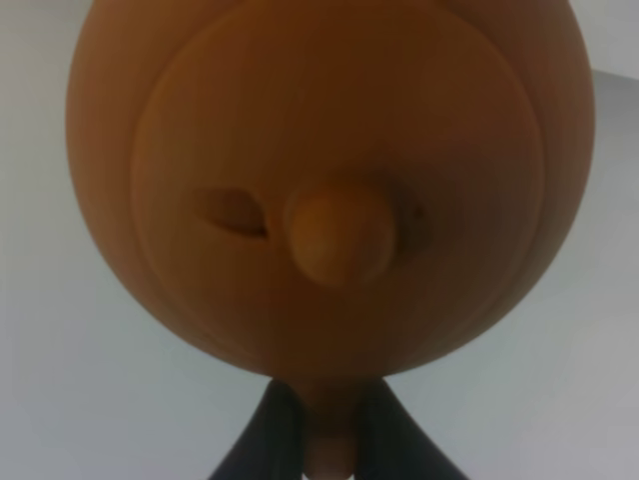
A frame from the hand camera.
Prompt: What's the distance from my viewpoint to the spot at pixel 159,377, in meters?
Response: Approx. 0.255 meters

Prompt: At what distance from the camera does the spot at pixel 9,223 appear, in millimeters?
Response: Approx. 227 millimeters

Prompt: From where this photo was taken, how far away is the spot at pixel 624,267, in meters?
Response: Approx. 0.232 meters

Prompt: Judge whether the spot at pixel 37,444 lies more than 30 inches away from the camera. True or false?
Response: False

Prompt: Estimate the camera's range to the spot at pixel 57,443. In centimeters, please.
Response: Approx. 27.1 centimeters

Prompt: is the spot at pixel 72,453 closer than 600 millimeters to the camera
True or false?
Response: True

